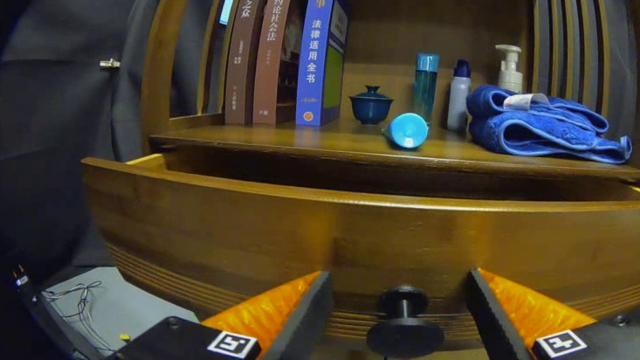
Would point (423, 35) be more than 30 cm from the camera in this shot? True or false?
True.
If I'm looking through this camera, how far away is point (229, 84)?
39.5 cm.
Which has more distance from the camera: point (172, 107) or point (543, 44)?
Point (172, 107).
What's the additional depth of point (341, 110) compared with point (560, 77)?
24.3 cm.
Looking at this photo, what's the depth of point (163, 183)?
16.2 cm.
